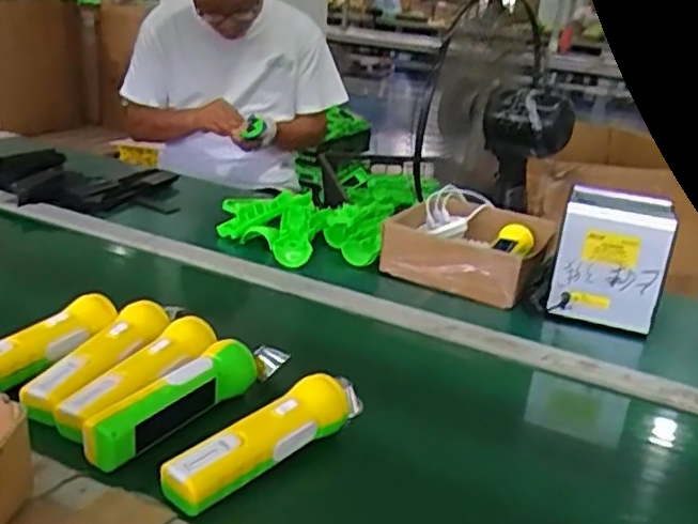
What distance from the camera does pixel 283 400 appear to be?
0.600 meters

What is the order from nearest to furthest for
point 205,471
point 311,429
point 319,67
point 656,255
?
point 205,471 → point 311,429 → point 656,255 → point 319,67

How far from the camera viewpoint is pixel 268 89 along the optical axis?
184.2 cm

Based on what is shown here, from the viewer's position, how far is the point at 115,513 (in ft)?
1.679

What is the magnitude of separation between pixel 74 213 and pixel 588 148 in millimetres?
1554

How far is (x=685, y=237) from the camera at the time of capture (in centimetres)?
166.8

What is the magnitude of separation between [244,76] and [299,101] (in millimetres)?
156

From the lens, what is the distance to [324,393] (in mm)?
616

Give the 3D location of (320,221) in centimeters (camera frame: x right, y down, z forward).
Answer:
(-4.3, -5.9, 108.1)

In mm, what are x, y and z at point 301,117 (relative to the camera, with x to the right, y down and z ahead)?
(-120, -370, 1864)

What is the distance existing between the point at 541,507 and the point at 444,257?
439mm

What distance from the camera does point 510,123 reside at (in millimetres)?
1278

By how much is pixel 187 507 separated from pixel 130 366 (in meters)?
0.168

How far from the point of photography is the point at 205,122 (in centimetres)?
178.0

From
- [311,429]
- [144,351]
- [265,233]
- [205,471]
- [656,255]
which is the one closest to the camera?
[205,471]

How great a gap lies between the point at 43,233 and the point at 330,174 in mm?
1076

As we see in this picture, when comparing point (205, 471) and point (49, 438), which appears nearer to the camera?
point (205, 471)

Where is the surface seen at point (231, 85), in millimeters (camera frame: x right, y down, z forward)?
(-300, -451, 1860)

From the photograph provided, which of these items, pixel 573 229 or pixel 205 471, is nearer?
pixel 205 471

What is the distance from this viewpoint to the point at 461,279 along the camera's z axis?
0.938m

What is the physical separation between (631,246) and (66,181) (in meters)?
0.835

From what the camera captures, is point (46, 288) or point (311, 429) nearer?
point (311, 429)

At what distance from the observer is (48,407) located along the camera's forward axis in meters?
0.598
